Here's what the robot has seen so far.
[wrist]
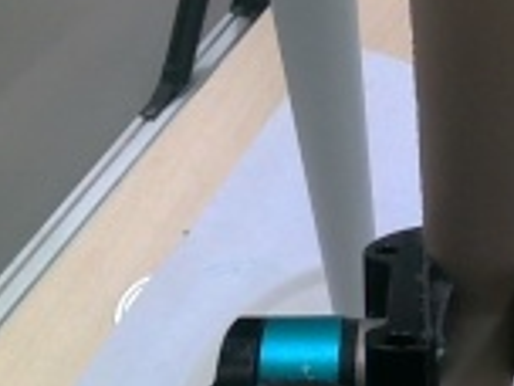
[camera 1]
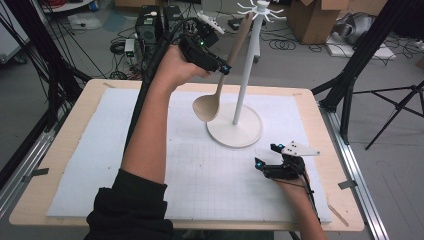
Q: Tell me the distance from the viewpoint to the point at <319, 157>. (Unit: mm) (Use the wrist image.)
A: 201
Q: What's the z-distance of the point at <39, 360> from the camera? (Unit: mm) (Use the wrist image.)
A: 470
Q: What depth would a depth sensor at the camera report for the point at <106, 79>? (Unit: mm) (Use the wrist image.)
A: 1531
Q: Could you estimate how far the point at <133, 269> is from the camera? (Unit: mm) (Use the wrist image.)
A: 498
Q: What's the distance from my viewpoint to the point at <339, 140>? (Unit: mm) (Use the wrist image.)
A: 194
